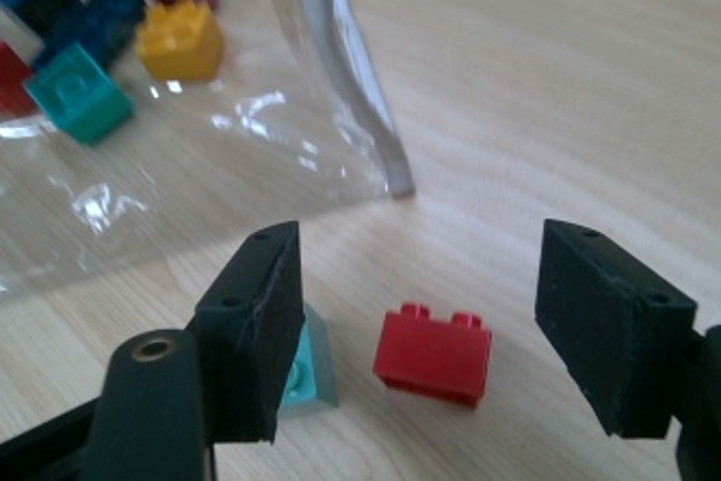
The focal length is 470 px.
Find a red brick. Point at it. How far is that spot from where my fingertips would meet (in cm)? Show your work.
Where the fingertips would meet: at (417, 248), depth ≈ 11.2 cm
Red brick: at (431, 354), depth ≈ 13.4 cm
Ahead = object depth - fingertip depth = 13.4 - 11.2 = 2.2 cm
Right of the fingertips ≈ 0.6 cm
Down from the fingertips ≈ 3.1 cm
Total distance = √(ahead² + right² + down²) = √(2.2² + 0.6² + 3.1²) = 3.8 cm
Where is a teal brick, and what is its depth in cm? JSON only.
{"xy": [306, 367], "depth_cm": 13.9}
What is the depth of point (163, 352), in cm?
6.7
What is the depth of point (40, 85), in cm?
21.7
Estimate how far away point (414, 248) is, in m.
0.183
